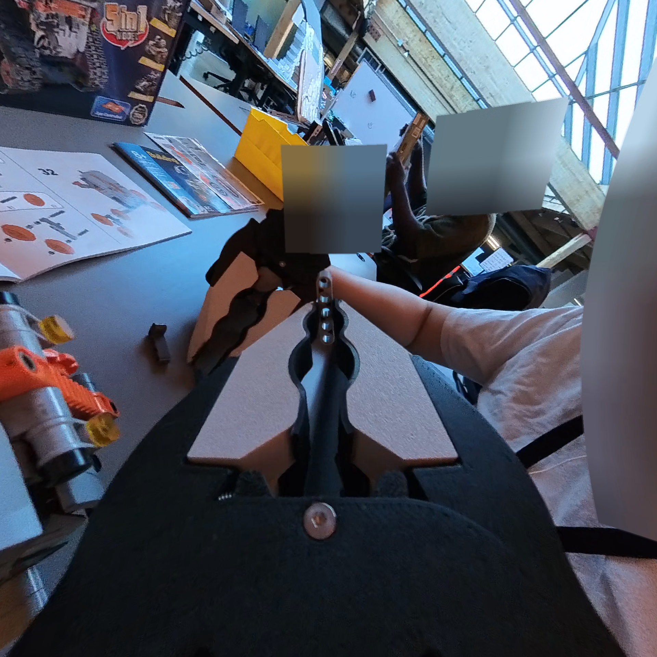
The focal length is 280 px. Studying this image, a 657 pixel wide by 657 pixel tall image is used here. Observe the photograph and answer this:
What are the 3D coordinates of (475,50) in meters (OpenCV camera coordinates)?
(2.604, -4.914, 4.872)

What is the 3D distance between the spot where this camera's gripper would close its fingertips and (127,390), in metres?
0.148

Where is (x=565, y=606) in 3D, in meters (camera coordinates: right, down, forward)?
(0.037, 0.044, 0.043)

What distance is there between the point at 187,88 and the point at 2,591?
95.4 centimetres

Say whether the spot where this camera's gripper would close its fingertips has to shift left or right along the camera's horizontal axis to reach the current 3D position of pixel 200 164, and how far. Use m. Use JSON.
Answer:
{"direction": "left", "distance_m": 0.217}

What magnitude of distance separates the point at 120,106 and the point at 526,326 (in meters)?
0.607

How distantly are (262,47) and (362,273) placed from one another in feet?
20.223

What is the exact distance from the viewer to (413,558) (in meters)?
0.045

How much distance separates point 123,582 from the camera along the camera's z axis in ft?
0.142

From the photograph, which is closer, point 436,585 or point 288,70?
point 436,585

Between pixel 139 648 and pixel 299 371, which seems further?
pixel 299 371

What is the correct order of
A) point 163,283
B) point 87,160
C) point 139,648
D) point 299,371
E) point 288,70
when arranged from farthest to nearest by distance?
point 288,70 > point 87,160 > point 163,283 > point 299,371 > point 139,648

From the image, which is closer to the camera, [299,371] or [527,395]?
[299,371]

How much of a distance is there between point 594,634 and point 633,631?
0.237m

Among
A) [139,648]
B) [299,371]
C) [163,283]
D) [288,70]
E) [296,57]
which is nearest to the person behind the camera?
[139,648]

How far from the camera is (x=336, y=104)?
3430 mm

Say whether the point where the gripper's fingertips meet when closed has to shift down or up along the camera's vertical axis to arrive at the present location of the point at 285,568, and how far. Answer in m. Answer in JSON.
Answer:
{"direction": "down", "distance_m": 0.053}

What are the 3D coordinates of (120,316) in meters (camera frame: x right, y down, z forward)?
(-0.161, -0.009, 0.214)

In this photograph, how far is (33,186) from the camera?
0.228 metres

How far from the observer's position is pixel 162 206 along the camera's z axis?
0.335 metres

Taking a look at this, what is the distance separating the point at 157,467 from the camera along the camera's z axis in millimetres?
63

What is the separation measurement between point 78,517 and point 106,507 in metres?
0.042

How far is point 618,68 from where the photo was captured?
15.826 feet

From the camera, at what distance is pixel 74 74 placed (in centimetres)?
29.4

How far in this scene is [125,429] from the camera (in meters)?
0.171

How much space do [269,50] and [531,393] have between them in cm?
694.6

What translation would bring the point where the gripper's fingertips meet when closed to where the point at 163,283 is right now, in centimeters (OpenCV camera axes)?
(-15.6, -2.8, 10.9)
